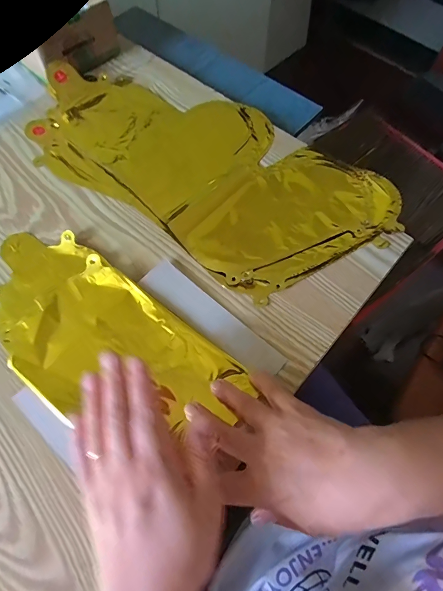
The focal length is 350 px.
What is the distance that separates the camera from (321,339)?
0.340m

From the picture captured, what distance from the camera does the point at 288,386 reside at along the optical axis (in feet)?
1.051

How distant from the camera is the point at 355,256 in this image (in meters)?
0.382

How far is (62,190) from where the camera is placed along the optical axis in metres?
0.422

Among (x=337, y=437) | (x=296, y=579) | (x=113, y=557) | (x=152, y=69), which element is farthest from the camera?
(x=152, y=69)

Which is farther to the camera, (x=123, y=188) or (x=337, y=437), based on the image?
(x=123, y=188)

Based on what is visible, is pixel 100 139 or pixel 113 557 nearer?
pixel 113 557

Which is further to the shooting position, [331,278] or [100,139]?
[100,139]

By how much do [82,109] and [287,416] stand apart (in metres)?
0.470

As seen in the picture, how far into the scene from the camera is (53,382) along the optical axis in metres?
0.313

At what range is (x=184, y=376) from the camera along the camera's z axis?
0.320 metres

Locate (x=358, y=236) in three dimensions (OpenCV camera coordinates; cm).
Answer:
(15.3, -6.6, 38.8)

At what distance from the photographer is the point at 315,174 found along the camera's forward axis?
1.411 ft

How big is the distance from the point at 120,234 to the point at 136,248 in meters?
0.026

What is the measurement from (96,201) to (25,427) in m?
0.255

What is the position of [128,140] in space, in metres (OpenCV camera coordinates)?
(-0.121, -0.202, 0.452)

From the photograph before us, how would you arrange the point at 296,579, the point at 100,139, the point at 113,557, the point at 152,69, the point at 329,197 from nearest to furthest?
the point at 113,557, the point at 296,579, the point at 329,197, the point at 100,139, the point at 152,69

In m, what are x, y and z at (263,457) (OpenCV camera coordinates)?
(0.030, 0.116, 0.249)

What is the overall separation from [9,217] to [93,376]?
0.256 m

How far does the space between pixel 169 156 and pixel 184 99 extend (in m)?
0.113

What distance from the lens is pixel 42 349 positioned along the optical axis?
0.330 meters

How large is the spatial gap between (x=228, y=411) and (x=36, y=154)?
399mm

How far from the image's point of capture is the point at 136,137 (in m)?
0.454
